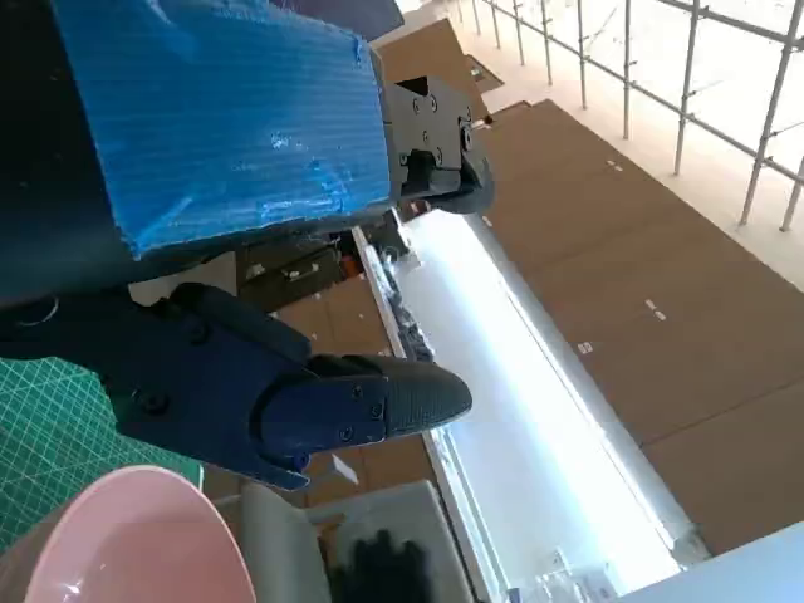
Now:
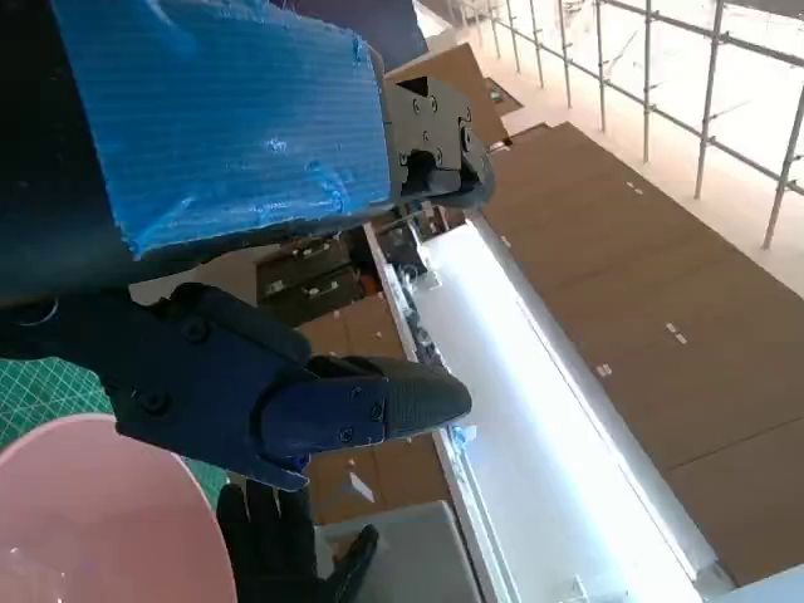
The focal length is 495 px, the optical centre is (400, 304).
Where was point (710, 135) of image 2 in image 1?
[689, 111]
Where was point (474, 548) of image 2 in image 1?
[457, 522]
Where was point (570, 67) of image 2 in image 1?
[551, 43]
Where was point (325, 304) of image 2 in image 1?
[306, 287]
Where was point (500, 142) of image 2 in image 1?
[481, 120]
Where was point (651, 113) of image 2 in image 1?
[631, 90]
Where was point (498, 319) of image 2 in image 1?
[480, 299]
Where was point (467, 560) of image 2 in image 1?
[452, 538]
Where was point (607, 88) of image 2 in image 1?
[587, 65]
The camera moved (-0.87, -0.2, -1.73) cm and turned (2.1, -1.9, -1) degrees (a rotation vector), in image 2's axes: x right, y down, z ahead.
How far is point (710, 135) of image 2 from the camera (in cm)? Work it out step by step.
In image 1: (689, 111)
Lens distortion: small
With the camera's turn undone = (689, 111) rotated by (-2.1, 1.9, 1) degrees = (711, 133)
Disparity in y = 133 − 135 = -2 px, too small to triangulate
Estimated depth ≈ 309.5 cm
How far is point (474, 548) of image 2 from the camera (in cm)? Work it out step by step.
In image 1: (457, 522)
Lens distortion: small
With the camera's turn undone = (457, 522) rotated by (-2.1, 1.9, 1) degrees = (471, 546)
Disparity in x = 471 − 474 = -3 px, too small to triangulate
Estimated depth ≈ 159.6 cm
